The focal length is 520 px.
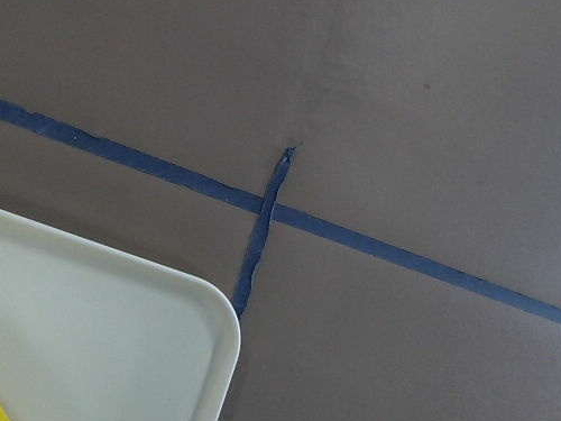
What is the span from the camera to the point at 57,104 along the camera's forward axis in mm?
263

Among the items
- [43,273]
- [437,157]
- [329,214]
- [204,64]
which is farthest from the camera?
[437,157]

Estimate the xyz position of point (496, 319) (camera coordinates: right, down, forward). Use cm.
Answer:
(14.2, 7.2, 35.0)

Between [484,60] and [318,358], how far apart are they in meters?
0.23

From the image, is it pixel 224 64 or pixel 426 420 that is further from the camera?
pixel 426 420

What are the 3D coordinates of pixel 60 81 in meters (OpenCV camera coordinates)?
(-0.113, -0.066, 0.264)

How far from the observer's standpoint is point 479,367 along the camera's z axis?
1.124ft

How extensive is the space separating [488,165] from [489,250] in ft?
0.19

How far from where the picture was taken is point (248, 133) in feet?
0.98

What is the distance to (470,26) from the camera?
36.0 cm

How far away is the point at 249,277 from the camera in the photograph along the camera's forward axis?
0.29 meters

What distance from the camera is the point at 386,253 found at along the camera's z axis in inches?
12.77

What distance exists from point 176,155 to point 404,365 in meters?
0.19

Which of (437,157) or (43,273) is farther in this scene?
(437,157)

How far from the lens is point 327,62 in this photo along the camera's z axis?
1.048 feet

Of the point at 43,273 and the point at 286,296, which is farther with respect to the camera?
the point at 286,296

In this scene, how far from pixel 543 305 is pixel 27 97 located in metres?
0.35

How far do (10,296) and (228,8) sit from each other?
19.4 centimetres

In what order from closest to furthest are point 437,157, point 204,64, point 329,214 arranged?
1. point 204,64
2. point 329,214
3. point 437,157

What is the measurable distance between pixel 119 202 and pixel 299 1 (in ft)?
0.52

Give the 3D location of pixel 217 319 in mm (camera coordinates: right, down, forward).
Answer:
(-34, 58, 275)

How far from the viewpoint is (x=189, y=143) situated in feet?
0.94

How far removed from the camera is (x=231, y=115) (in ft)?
0.97
